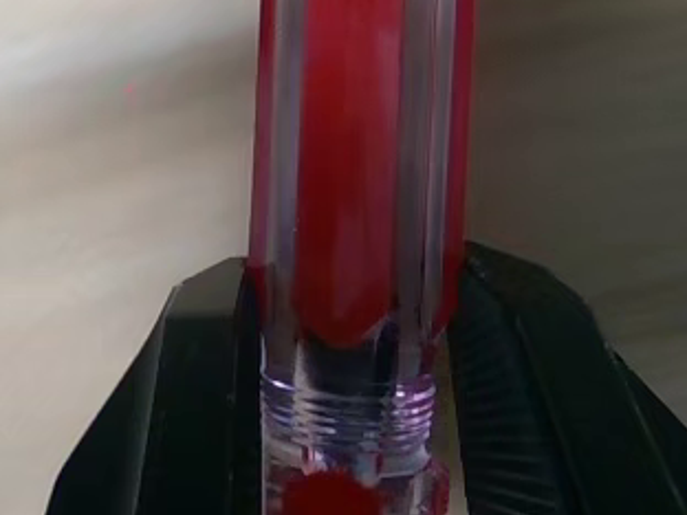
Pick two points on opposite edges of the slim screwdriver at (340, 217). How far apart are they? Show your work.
True span ≈ 2.3 cm
Opposite edges: (251, 214), (464, 223)
Span in pixels = √((464 − 251)² + (223 − 214)²) = 213 px
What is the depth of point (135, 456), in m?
0.07
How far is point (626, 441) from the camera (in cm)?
6.5
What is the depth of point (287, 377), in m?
0.09
